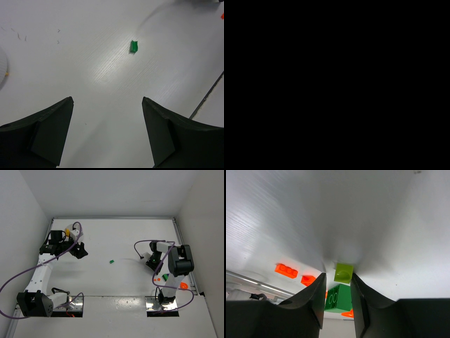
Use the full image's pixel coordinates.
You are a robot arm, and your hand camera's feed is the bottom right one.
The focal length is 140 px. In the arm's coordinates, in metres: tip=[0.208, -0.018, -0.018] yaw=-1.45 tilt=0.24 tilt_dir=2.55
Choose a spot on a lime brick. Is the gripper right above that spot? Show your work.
Lime brick: at (343, 272)
Going straight down, the gripper lands at: (338, 273)
Error right in the image: about 0.006 m
Error up in the image: about 0.019 m
Image right, in the arm's axes = (cos(yaw), sin(yaw)) = (cos(-1.45), sin(-1.45)) = (0.121, -0.993)
Image up, in the arm's axes = (-sin(yaw), cos(yaw)) = (0.993, 0.121)
Move = error right * image right + error up * image up = 0.006 * (0.121, -0.993) + 0.019 * (0.993, 0.121) = (0.020, -0.004) m
New position = tip + move = (0.208, -0.018) + (0.020, -0.004) = (0.228, -0.022) m
Length of the move = sqrt(0.020^2 + (-0.004)^2) = 0.02040 m
Lined up (within 0.02 m)? 0.02040 >= 0.02, so no
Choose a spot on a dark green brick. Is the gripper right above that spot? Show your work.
Dark green brick: at (338, 302)
Going straight down, the gripper lands at: (338, 273)
Error right in the image: about 0.003 m
Error up in the image: about -0.035 m
Image right, in the arm's axes = (cos(yaw), sin(yaw)) = (cos(-1.45), sin(-1.45)) = (0.121, -0.993)
Image up, in the arm's axes = (-sin(yaw), cos(yaw)) = (0.993, 0.121)
Move = error right * image right + error up * image up = 0.003 * (0.121, -0.993) + (-0.035) * (0.993, 0.121) = (-0.034, -0.007) m
New position = tip + move = (0.208, -0.018) + (-0.034, -0.007) = (0.174, -0.025) m
Length of the move = sqrt((-0.034)^2 + (-0.007)^2) = 0.035 m
Lined up (within 0.02 m)? 0.035 >= 0.02, so no
